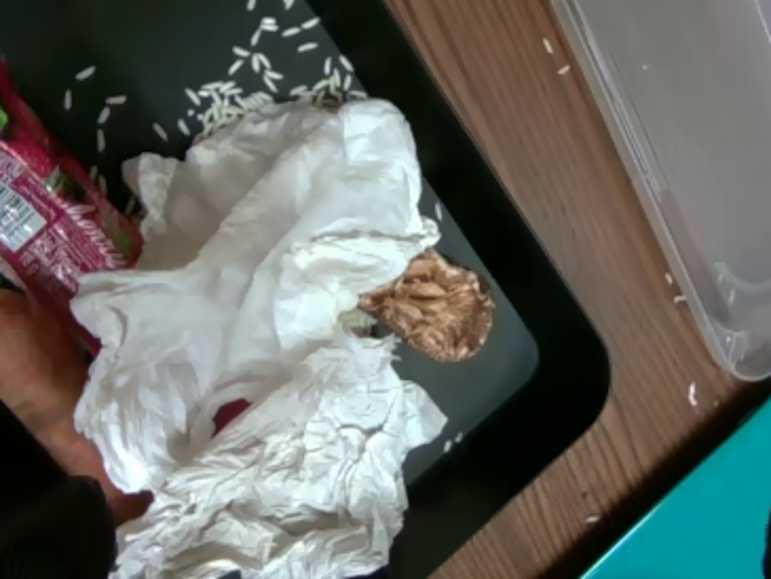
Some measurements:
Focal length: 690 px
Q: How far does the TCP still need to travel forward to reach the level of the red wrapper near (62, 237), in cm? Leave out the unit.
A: 10.3
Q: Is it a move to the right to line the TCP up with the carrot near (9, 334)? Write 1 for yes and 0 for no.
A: 0
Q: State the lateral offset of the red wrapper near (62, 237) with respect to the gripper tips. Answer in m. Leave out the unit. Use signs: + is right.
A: -0.105
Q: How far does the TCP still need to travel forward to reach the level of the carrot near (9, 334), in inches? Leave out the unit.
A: 4.1
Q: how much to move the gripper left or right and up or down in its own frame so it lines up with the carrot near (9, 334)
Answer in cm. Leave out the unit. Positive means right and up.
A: [-12.8, -3.4]
